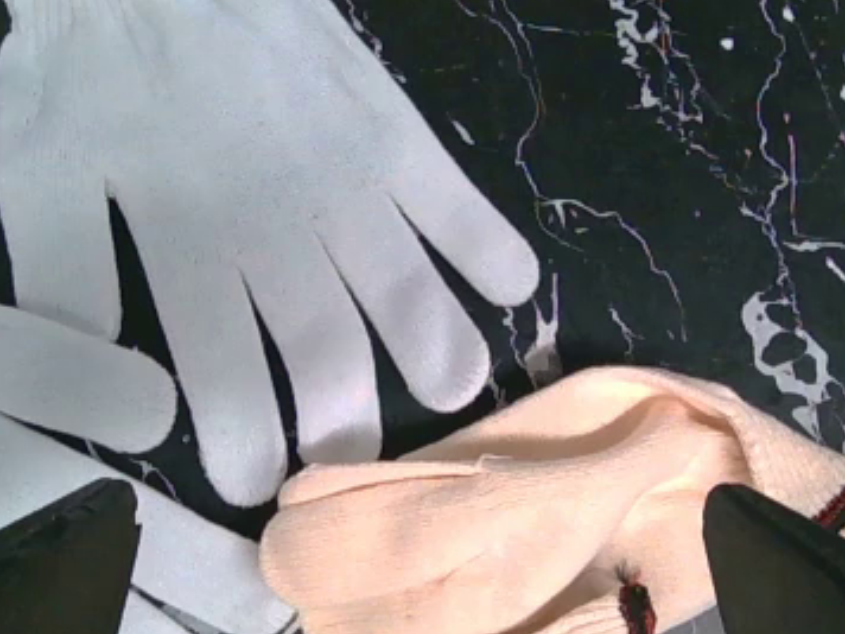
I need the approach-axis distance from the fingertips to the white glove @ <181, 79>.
180 mm
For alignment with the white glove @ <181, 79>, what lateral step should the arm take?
left: 77 mm
